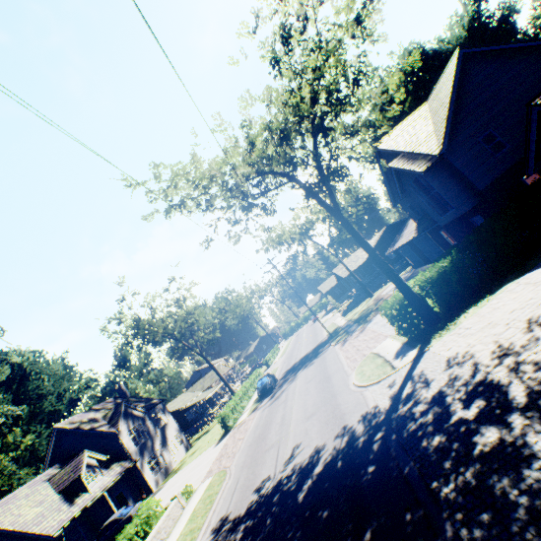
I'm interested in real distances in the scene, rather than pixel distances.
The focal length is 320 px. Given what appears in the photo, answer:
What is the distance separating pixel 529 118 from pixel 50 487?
129ft

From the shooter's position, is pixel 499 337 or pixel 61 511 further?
pixel 61 511

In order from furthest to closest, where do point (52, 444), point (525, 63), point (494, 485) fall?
point (52, 444)
point (525, 63)
point (494, 485)

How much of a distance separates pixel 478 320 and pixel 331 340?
2277cm

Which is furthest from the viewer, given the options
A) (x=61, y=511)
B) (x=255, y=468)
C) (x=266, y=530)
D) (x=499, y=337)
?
(x=61, y=511)

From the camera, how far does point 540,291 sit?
11.5 meters

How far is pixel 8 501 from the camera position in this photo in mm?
23665

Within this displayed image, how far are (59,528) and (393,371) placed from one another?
2484cm

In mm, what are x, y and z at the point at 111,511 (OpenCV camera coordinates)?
(-13605, 20665, 26353)

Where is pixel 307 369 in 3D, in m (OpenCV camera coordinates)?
(3.52, 9.41, 30.20)

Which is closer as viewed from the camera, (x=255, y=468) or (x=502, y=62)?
(x=255, y=468)

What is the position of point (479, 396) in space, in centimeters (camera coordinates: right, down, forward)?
(551, 334, 856)

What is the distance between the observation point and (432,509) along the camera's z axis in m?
6.40

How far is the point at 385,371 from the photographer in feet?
48.5

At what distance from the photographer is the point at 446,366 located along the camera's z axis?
11.4m

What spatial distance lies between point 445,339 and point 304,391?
12.3 meters

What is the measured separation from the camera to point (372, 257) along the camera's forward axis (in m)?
16.9

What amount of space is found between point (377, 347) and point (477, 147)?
46.0 feet

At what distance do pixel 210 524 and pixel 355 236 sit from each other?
15.2m

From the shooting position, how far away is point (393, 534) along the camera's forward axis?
21.4 feet

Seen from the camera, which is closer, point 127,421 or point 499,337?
point 499,337

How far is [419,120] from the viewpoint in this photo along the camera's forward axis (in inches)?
975

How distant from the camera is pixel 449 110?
20415 mm
